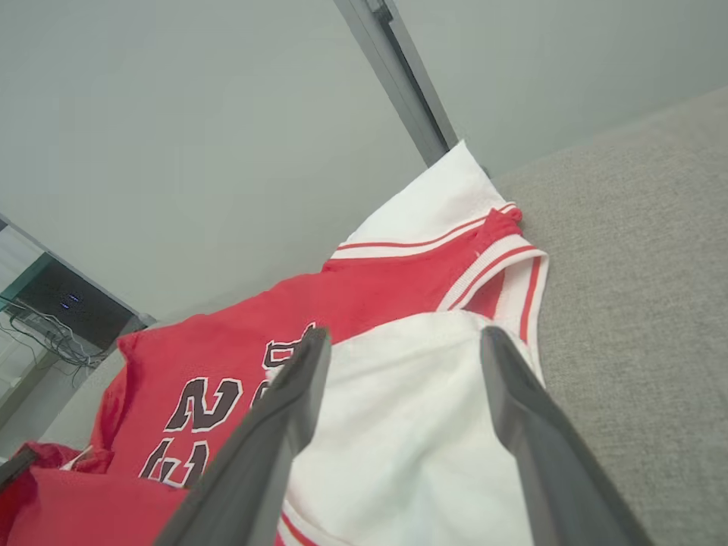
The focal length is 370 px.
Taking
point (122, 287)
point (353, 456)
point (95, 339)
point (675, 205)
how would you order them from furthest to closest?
point (95, 339) > point (122, 287) > point (675, 205) > point (353, 456)

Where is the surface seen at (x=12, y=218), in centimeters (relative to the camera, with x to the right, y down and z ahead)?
(-88.5, -13.5, 99.8)

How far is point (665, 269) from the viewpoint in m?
0.151

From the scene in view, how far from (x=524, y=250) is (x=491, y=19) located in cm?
44.4

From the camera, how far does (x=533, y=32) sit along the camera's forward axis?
48.1cm

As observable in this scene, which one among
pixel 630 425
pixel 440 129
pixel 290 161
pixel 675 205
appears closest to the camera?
pixel 630 425

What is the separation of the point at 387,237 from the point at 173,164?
67.2cm

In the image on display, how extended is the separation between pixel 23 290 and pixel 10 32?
119.9 cm

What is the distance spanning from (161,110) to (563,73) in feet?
2.180

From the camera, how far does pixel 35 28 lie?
0.669m

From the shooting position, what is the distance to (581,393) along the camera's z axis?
0.438 ft

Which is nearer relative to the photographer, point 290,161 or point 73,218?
point 290,161

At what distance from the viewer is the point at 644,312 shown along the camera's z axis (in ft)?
0.468

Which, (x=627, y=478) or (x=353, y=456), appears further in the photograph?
(x=353, y=456)

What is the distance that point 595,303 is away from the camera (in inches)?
6.26

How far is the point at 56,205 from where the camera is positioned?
3.139 ft

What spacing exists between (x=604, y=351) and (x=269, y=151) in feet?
2.224

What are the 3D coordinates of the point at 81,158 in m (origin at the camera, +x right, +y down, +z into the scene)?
(-0.591, -0.239, 0.838)

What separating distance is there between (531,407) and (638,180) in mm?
195

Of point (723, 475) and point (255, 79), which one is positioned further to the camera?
point (255, 79)

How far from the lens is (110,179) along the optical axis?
2.817 feet

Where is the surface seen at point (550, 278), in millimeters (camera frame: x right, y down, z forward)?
(96, 3, 185)

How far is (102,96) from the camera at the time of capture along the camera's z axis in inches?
28.55
